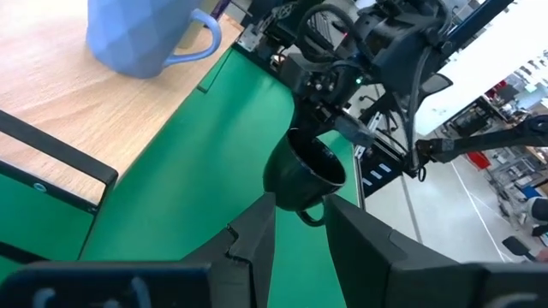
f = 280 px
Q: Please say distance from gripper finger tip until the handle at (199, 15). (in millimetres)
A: 217 millimetres
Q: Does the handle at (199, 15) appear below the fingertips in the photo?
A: no
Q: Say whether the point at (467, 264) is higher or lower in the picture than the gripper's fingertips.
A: lower
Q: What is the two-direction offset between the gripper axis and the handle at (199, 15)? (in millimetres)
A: left 80 millimetres, then up 90 millimetres
